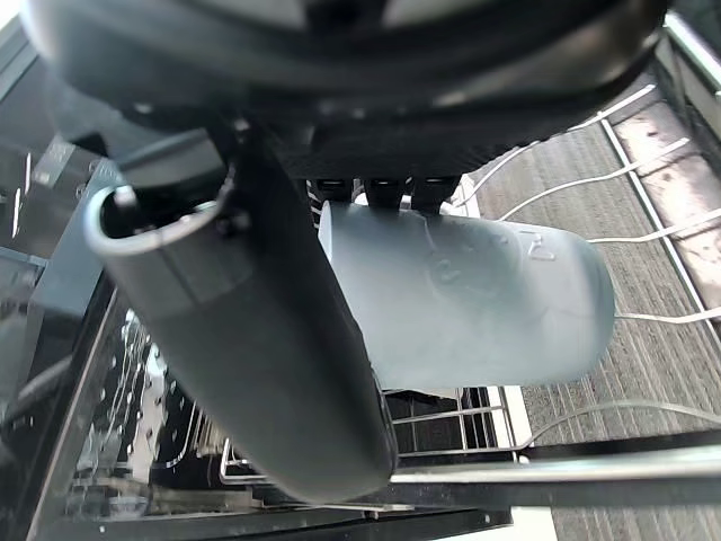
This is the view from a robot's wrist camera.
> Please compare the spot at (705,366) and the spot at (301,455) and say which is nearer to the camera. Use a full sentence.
Out of the spot at (705,366) and the spot at (301,455), closest to the camera is the spot at (301,455).
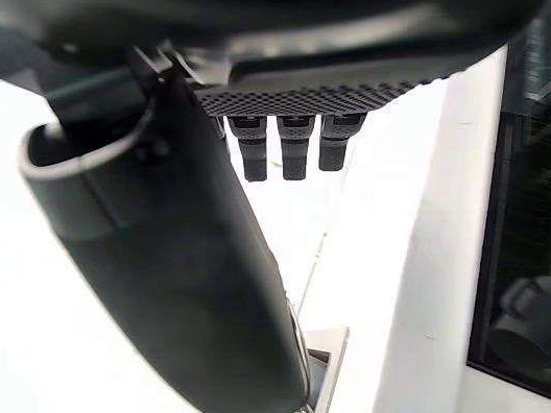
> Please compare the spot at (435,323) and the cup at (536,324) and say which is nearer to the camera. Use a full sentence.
Out of the spot at (435,323) and the cup at (536,324), closest to the camera is the spot at (435,323).
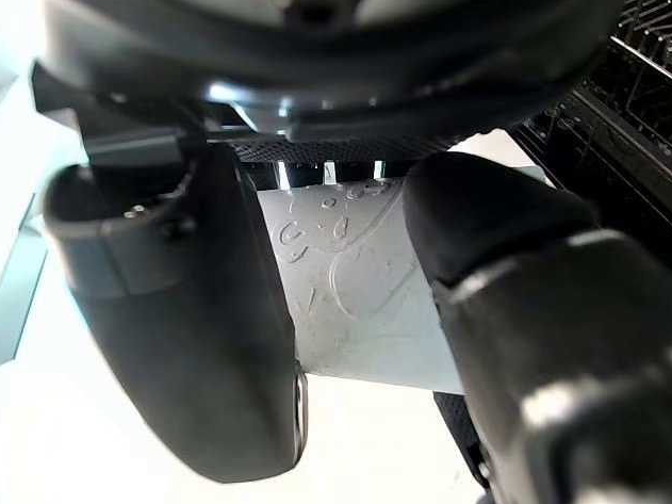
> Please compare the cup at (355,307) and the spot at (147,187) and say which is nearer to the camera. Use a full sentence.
Out of the cup at (355,307) and the spot at (147,187), closest to the camera is the spot at (147,187).
